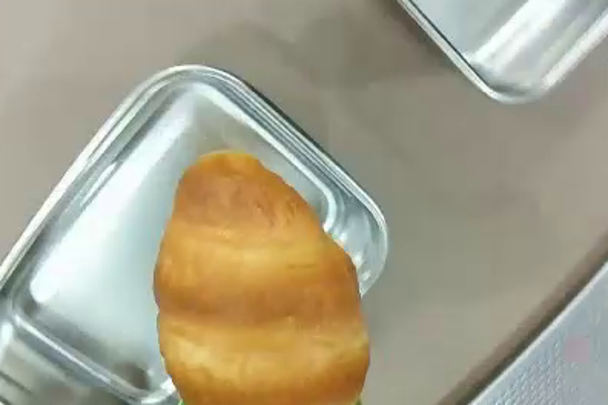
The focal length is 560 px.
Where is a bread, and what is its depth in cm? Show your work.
Pixel: (261, 330)
Opposite edges: (176, 383), (368, 350)
Size in pixels = sqrt((368 - 176)^2 + (383 - 350)^2) = 195 px
Actual size: about 4.3 cm
Depth = focal length * actual size / size in pixels = 560 * 4.3 / 195 = 12.3 cm
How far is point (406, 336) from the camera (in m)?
0.321
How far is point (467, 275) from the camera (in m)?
0.310
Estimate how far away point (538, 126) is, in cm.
27.9
